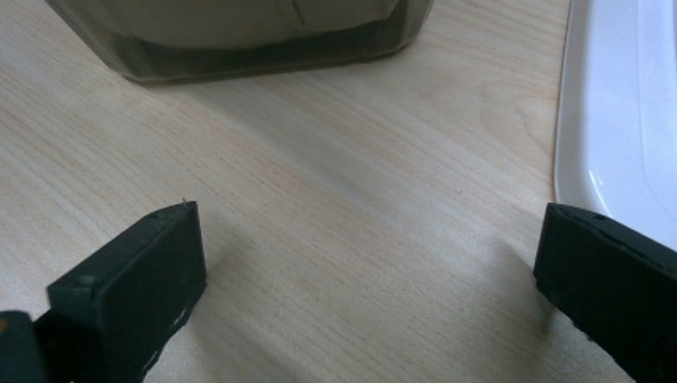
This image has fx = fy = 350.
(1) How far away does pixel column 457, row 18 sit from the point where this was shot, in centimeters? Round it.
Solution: 15
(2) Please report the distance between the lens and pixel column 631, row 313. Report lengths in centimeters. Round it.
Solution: 6
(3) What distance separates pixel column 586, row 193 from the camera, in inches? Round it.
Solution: 4
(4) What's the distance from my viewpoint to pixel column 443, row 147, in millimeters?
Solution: 116
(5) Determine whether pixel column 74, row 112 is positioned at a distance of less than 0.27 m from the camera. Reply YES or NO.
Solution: YES
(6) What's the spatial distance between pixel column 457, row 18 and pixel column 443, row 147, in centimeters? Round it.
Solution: 7
